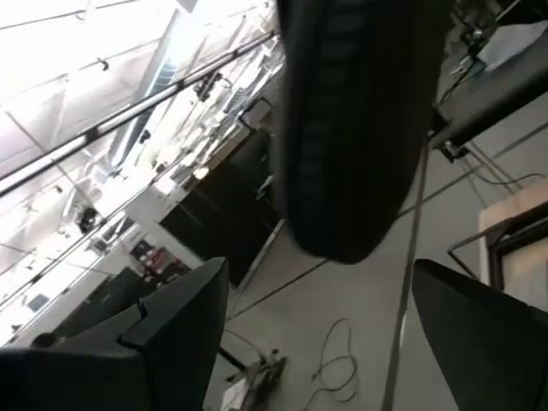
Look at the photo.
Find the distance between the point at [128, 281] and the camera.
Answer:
Somewhere near 3002 mm.
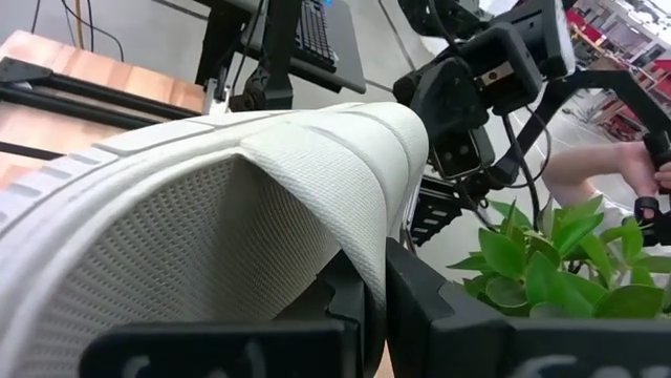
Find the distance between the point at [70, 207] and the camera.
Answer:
Somewhere near 71 mm.
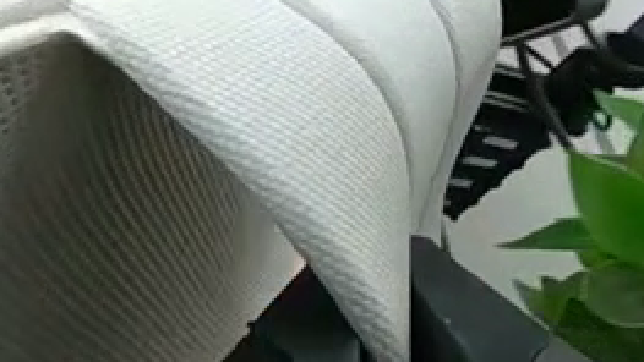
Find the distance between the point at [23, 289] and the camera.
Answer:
Somewhere near 119 mm.
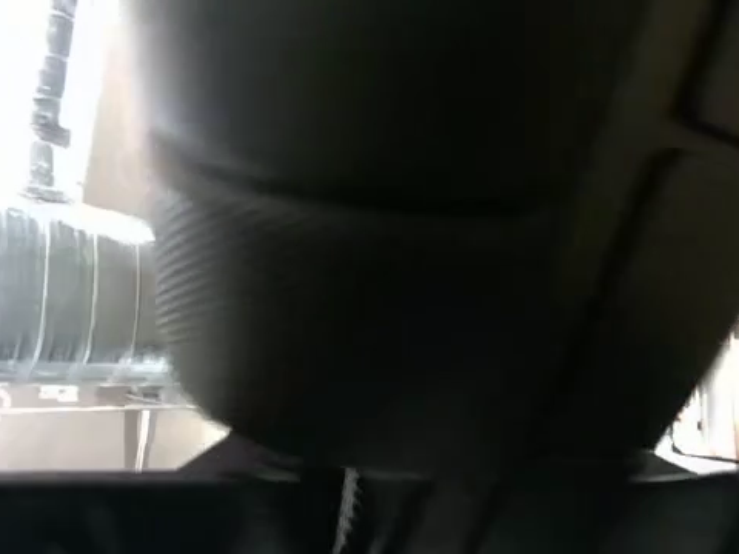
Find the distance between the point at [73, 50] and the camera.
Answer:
Somewhere near 1382 mm.
